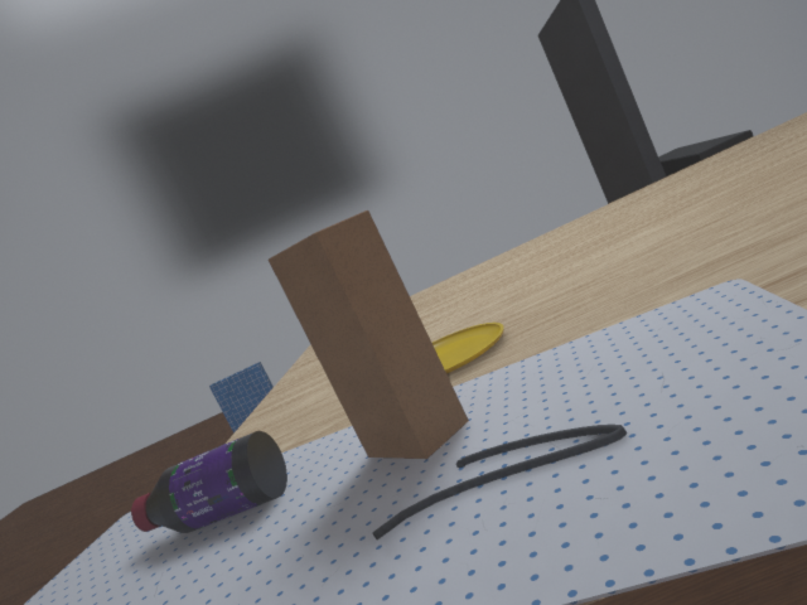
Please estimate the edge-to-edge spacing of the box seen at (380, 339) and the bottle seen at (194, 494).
8 cm
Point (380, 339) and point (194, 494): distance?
20 cm
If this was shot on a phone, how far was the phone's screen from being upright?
7 deg
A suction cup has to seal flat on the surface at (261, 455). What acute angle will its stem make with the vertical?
90 deg
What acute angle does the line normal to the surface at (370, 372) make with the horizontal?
0 deg
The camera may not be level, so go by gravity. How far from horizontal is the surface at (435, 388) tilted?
90 deg
